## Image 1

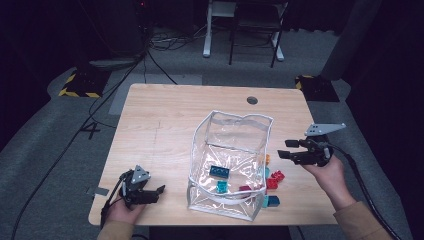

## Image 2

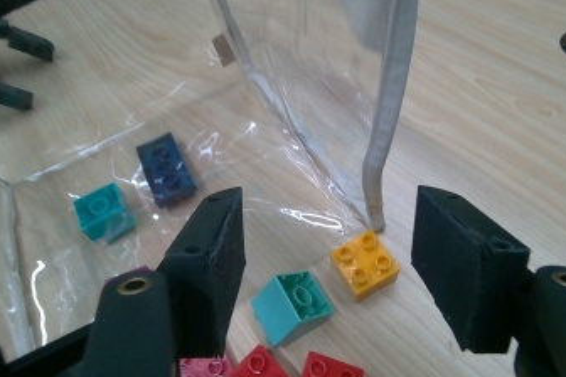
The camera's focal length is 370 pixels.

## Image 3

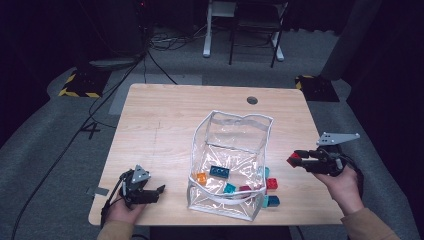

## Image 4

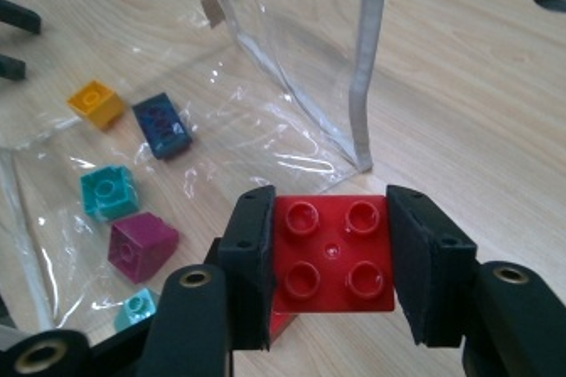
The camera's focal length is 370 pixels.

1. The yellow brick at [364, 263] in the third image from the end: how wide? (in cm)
3.1
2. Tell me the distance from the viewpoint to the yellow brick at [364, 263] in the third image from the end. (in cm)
22.2
